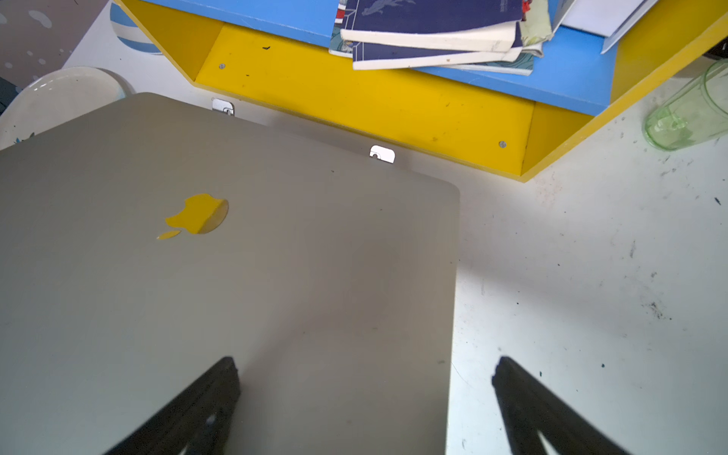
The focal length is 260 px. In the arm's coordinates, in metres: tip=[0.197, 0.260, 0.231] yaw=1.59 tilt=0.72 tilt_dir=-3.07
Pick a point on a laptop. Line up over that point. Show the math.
Laptop: at (312, 286)
Where the gripper would land: (369, 357)
Gap right in the picture ≈ -0.030 m
Gap up in the picture ≈ 0.030 m
Picture right, in the arm's axes = (cos(yaw), sin(yaw)) = (cos(1.59), sin(1.59)) = (-0.019, 1.000)
Picture up, in the arm's axes = (-sin(yaw), cos(yaw)) = (-1.000, -0.019)
Move = gap right × picture right + gap up × picture up = -0.030 × (-0.019, 1.000) + 0.030 × (-1.000, -0.019) = (-0.029, -0.031) m
Target = tip + move = (0.197, 0.260) + (-0.029, -0.031) = (0.168, 0.229) m
Distance to move = √((-0.029)² + (-0.031)²) = 0.042 m
Already lined up (within 0.02 m)? 0.042 ≥ 0.02, so no
